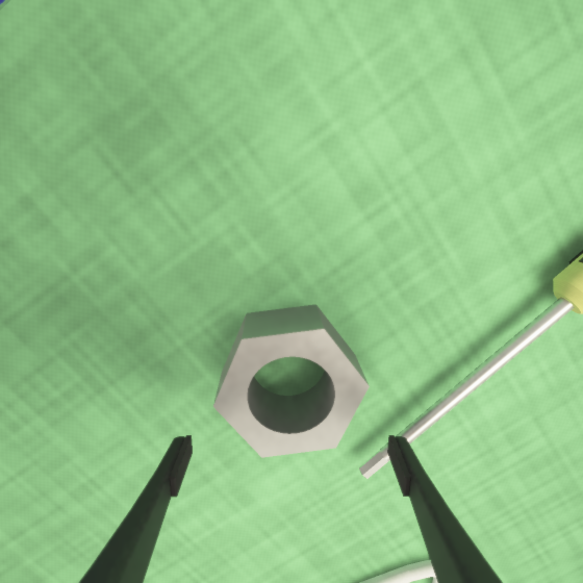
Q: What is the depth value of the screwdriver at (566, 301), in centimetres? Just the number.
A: 11.9
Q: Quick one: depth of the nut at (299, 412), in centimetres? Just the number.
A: 12.5
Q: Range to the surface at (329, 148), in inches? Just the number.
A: 4.4
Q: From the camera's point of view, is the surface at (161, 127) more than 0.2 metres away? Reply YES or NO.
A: NO.
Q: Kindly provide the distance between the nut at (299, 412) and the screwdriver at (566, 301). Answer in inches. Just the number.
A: 3.4
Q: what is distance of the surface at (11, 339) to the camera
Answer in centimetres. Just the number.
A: 12.5
